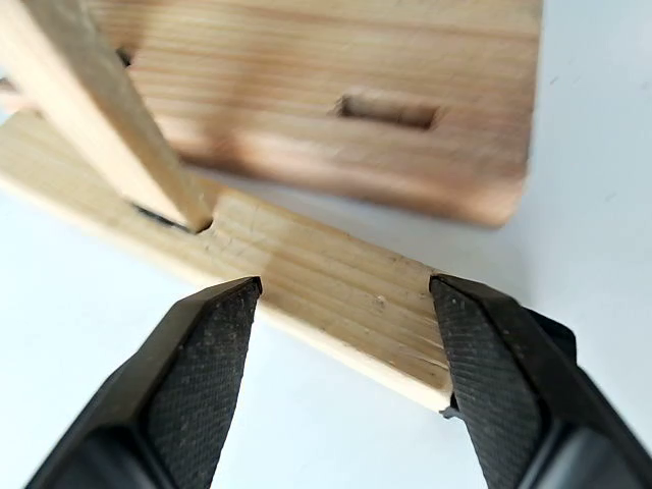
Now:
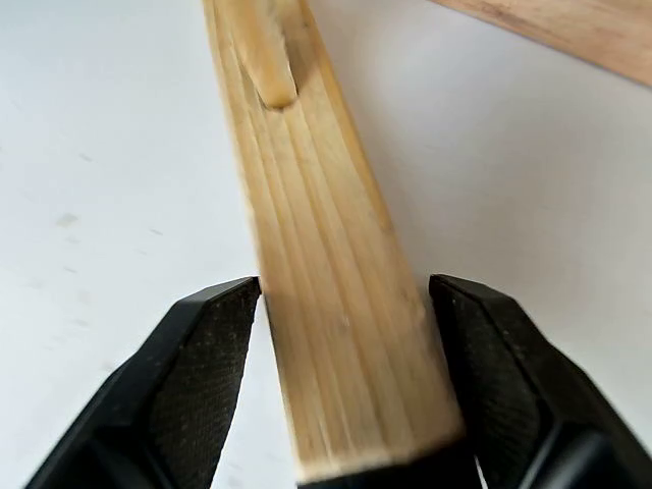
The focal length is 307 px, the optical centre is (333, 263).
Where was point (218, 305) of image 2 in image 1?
on the gripper
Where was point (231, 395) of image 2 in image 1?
on the gripper
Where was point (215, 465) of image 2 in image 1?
on the gripper
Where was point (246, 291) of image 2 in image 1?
on the gripper
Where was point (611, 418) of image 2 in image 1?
on the gripper
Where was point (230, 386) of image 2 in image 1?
on the gripper
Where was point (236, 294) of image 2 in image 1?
on the gripper
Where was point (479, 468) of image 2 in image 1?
on the gripper
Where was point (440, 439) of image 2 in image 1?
out of view
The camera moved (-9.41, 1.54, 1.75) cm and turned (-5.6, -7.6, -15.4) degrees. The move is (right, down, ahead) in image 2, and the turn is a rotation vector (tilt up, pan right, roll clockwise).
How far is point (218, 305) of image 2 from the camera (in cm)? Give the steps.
Match in image 1: it moves with the camera, so can't triangulate
Depth ~ 7.3 cm
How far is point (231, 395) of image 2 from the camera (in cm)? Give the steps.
Match in image 1: it moves with the camera, so can't triangulate
Depth ~ 7.8 cm
